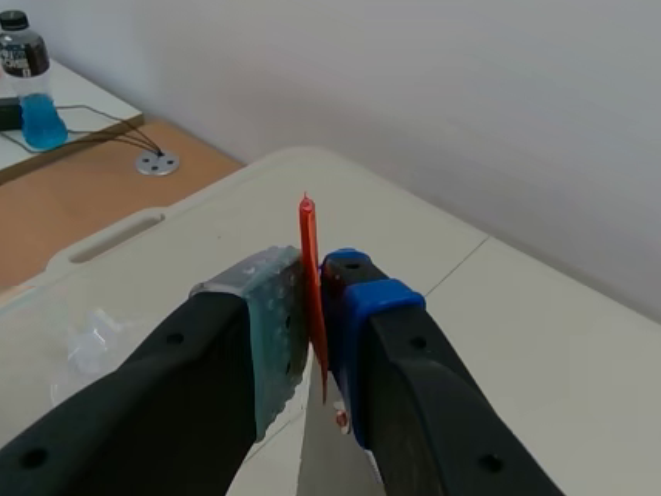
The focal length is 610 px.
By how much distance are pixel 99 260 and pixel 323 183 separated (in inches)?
10.04

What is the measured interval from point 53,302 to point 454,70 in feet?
1.668

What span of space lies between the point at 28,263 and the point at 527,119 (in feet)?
2.327

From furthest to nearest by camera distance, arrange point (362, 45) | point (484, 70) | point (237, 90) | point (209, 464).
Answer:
point (237, 90)
point (362, 45)
point (484, 70)
point (209, 464)

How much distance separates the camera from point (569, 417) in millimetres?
480

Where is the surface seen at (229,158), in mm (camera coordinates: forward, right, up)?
(1112, -181, 162)

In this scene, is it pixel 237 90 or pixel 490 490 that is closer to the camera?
pixel 490 490

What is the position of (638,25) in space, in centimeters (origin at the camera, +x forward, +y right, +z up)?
(57.0, 30.1, 21.8)

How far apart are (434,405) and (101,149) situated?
3.720 ft

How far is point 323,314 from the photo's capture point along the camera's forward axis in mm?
123

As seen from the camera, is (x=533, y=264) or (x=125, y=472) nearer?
(x=125, y=472)

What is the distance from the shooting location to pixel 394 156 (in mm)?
859

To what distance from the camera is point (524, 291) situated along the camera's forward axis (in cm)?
58.7

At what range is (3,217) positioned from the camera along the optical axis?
0.957 metres

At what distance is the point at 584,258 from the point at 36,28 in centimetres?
121.0

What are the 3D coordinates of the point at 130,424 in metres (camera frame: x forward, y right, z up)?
(0.073, -0.024, -0.021)

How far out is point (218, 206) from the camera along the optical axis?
2.160 feet

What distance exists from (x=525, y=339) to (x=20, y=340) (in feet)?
1.422

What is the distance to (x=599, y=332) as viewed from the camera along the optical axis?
21.69 inches

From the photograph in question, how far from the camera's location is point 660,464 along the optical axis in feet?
1.483

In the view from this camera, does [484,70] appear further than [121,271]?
Yes

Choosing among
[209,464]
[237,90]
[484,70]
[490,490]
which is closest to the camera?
[490,490]

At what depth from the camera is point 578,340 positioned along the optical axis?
0.543 m
